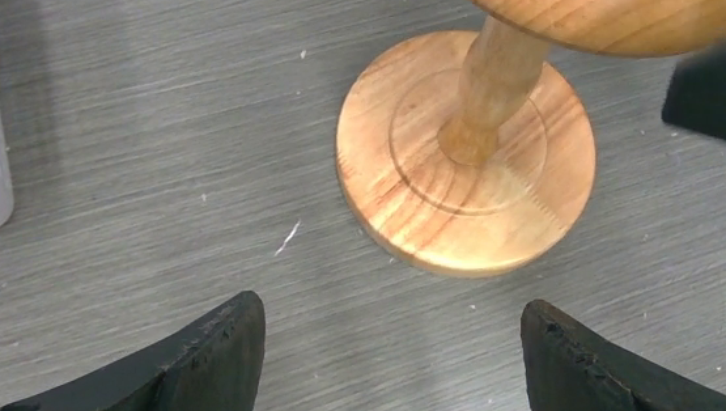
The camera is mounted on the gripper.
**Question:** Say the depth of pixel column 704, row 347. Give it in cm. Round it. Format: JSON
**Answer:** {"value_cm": 31}

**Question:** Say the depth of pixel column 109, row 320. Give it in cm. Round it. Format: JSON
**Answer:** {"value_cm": 32}

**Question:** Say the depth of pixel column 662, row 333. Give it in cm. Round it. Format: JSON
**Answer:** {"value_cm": 32}

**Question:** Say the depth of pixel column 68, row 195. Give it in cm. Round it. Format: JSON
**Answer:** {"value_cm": 34}

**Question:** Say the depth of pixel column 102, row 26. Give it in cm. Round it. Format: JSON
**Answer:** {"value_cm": 38}

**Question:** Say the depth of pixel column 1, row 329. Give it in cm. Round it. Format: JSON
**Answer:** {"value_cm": 32}

